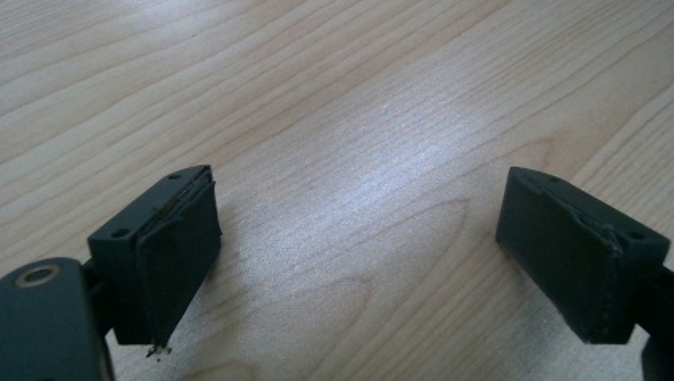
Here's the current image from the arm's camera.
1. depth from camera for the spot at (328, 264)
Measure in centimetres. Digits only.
10
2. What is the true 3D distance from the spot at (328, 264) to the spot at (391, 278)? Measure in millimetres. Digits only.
19
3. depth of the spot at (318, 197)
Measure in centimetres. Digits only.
11
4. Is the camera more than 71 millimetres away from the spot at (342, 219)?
yes
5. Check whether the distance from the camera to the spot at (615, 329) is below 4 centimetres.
no
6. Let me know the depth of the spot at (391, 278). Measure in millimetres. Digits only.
102
